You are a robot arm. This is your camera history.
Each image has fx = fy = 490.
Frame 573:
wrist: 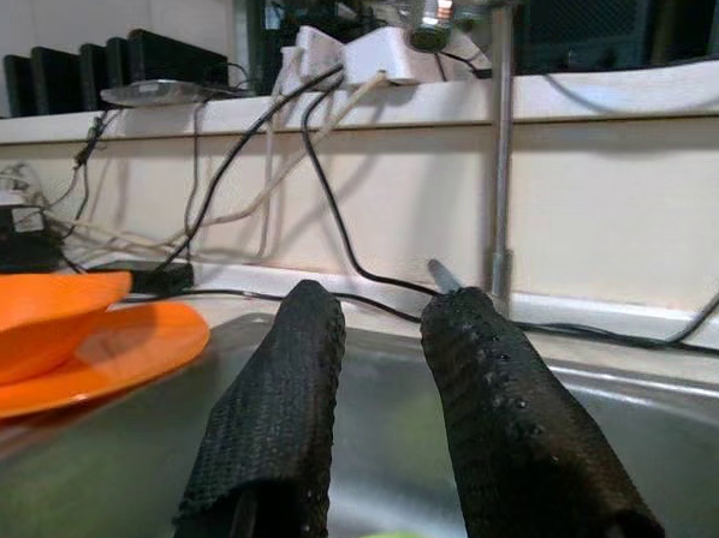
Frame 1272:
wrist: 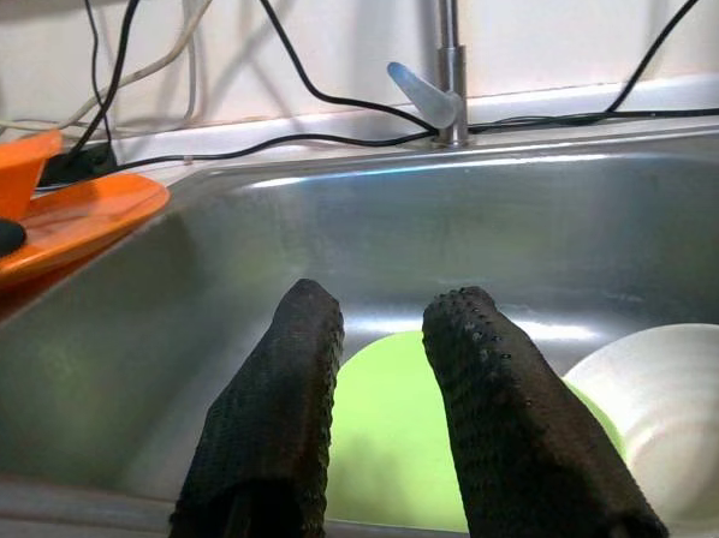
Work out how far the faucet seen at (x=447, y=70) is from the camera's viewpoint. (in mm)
426 mm
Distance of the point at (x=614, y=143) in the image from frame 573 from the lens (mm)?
407 mm
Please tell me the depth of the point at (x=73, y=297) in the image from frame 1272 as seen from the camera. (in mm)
298 mm
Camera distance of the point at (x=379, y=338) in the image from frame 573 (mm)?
465 mm
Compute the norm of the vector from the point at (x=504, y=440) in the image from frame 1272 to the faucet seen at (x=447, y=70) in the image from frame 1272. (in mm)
417 mm
